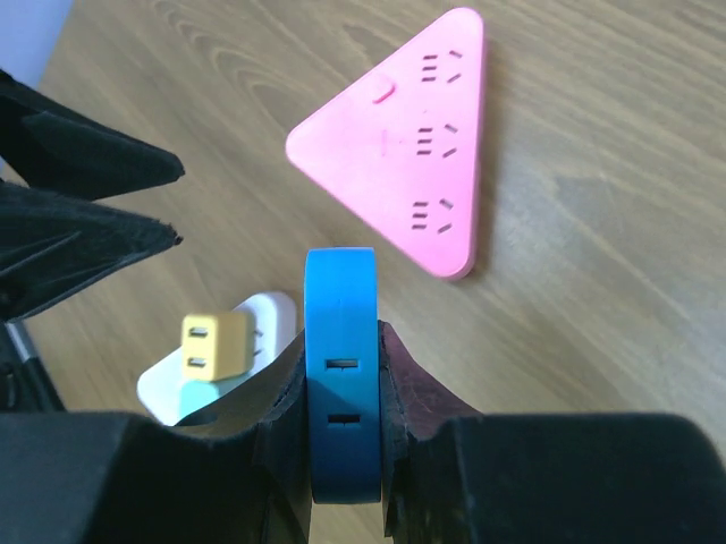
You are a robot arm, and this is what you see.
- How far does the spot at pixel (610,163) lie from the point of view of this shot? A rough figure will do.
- 234mm
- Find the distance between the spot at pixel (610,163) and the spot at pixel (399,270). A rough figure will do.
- 133mm
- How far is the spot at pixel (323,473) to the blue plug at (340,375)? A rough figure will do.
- 22mm
